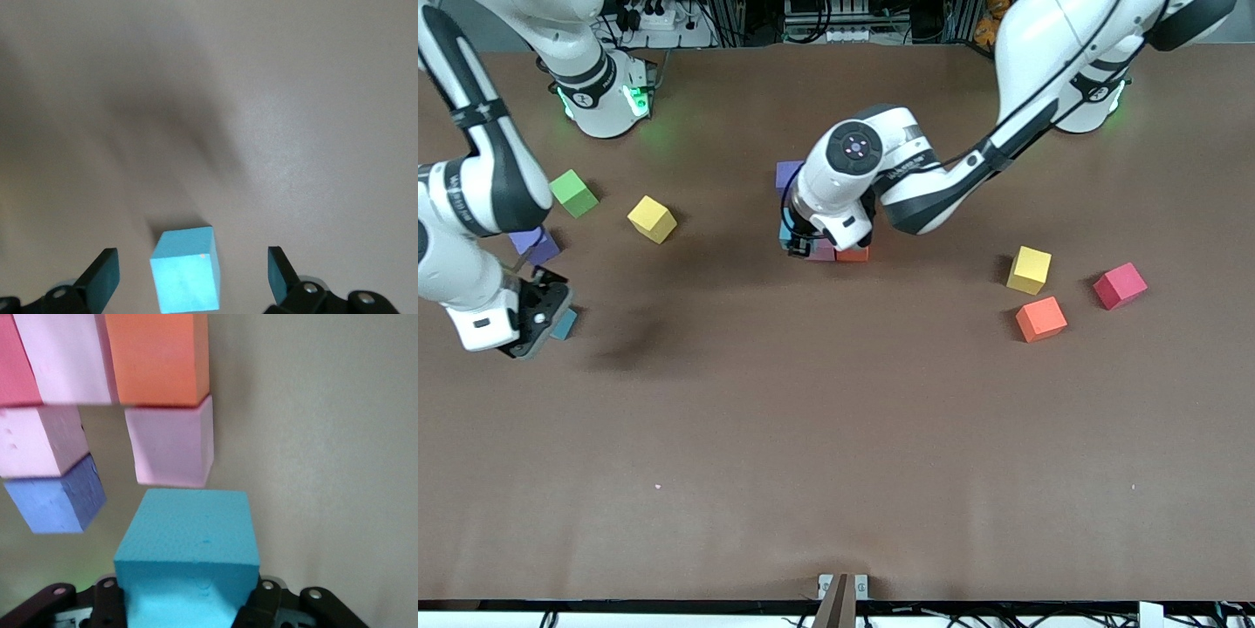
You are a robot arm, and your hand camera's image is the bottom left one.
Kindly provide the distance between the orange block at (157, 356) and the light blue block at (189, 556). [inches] 5.3 inches
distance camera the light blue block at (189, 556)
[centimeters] 10.2 centimeters
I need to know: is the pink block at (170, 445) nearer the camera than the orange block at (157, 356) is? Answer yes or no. No
